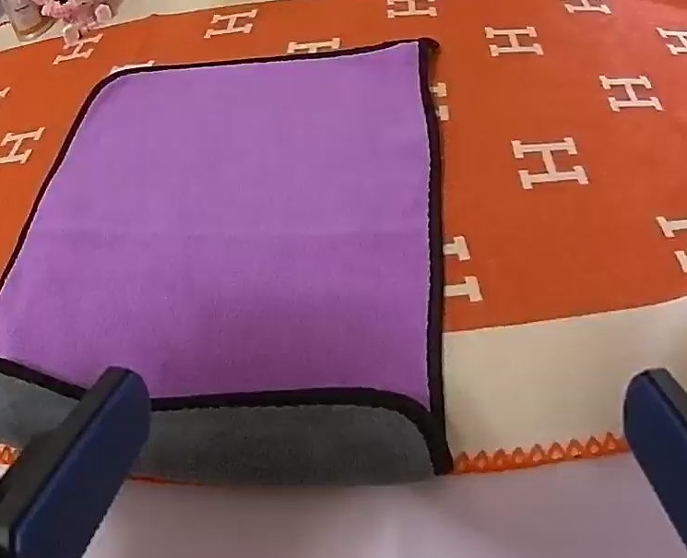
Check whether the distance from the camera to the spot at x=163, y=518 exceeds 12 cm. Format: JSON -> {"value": true}
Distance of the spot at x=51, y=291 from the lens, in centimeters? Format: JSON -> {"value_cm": 33.9}
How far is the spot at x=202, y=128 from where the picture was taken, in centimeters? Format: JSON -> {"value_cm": 40.8}
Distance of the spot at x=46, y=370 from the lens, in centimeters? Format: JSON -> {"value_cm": 30.6}
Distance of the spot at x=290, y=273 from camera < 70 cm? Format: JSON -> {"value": true}
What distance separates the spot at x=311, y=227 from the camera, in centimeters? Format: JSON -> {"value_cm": 34.7}
